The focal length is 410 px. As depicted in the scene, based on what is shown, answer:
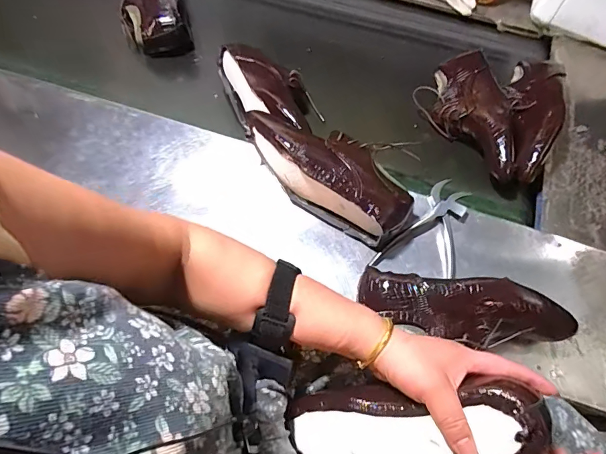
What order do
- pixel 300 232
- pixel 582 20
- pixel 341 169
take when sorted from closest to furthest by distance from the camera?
1. pixel 341 169
2. pixel 300 232
3. pixel 582 20

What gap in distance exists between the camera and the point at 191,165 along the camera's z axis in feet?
2.13

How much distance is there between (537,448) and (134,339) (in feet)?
0.99

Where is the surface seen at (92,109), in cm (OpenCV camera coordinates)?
(-32.9, -18.5, 67.9)

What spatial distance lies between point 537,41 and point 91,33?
1.02 m

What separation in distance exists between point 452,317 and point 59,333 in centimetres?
38.6

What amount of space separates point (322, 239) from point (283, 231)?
0.06 metres

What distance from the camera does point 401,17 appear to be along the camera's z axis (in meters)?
0.85

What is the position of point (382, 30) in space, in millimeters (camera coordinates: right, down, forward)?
(167, -411, 842)

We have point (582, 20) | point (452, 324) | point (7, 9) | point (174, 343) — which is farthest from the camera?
point (7, 9)

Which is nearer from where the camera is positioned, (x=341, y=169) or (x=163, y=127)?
(x=341, y=169)

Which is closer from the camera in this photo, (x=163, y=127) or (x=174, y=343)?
(x=174, y=343)

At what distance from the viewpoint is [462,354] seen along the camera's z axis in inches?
13.97

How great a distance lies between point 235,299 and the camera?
1.190 ft

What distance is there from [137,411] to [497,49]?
0.90m

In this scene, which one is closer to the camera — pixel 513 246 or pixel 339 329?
pixel 339 329

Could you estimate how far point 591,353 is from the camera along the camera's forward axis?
0.49 meters

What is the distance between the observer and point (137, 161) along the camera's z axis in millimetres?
649

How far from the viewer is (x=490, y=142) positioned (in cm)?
60.3

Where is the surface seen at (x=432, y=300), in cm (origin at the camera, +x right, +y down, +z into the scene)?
(14.9, 8.5, 45.9)

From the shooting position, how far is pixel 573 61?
30.82 inches

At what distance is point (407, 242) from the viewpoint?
580 millimetres

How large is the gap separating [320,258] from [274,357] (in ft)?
0.68
